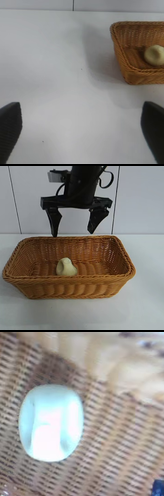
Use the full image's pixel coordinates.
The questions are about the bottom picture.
1. i wonder if the pastry seen at (50, 430) is wider than 0.03 meters
Write 1 for yes and 0 for no.
1
2. Depth to the pastry seen at (50, 430), please.
About 0.206 meters from the camera.
